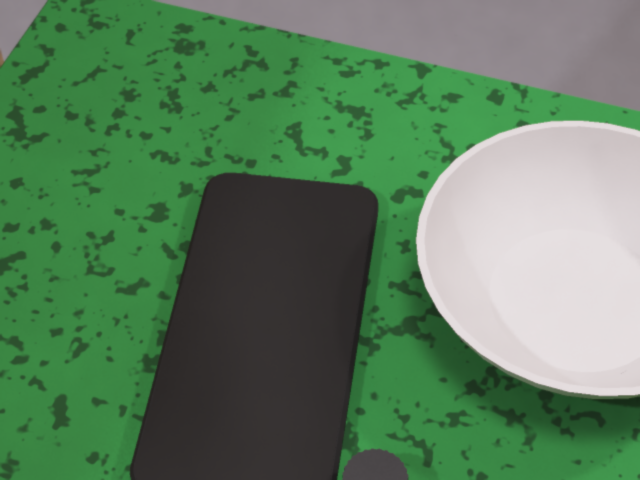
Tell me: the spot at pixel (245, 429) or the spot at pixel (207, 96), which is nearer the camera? spot at pixel (245, 429)
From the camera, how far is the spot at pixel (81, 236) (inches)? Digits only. 21.2
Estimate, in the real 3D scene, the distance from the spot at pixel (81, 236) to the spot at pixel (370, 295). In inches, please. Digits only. 4.9
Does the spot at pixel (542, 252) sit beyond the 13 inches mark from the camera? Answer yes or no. yes
